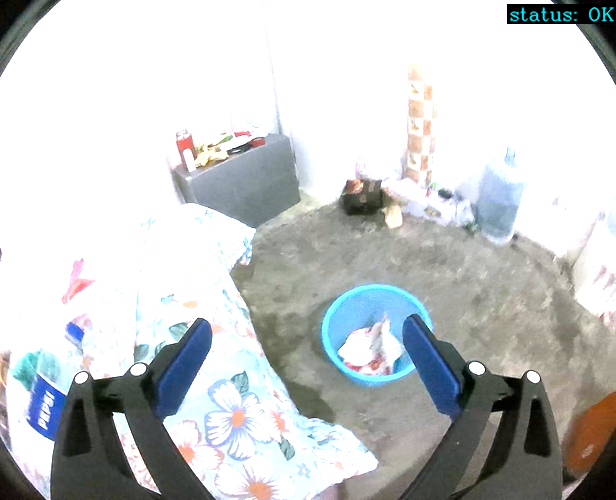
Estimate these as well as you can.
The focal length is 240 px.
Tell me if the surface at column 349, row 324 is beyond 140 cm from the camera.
no
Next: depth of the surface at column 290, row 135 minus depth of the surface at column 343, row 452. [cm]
103.6
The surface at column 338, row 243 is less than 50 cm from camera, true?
no
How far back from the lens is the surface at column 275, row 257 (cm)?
102.6
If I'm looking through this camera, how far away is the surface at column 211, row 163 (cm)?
92.9
